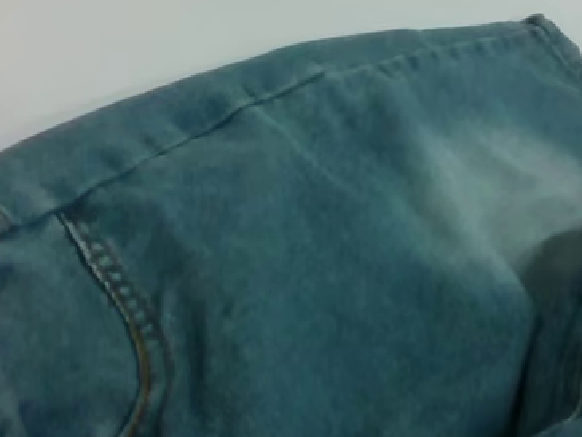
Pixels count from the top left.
Question: How much extra depth does point (547, 85) have over point (37, 276) in cm?
Answer: roughly 25.1 cm

Question: Which one is deeper in the image, point (174, 423) or point (220, 212)?
Answer: point (220, 212)

Question: Camera-wise, point (149, 42) or point (318, 413), which is closer?
Answer: point (318, 413)

Question: how far away is point (174, 423) from point (318, 413)
Measure in cm.
Answer: roughly 5.1 cm

Question: What's the depth to point (165, 278) in cm?
Answer: roughly 31.7 cm

Question: Distance between point (149, 42) and point (547, 85) please
Measure in cm.
Answer: roughly 24.3 cm

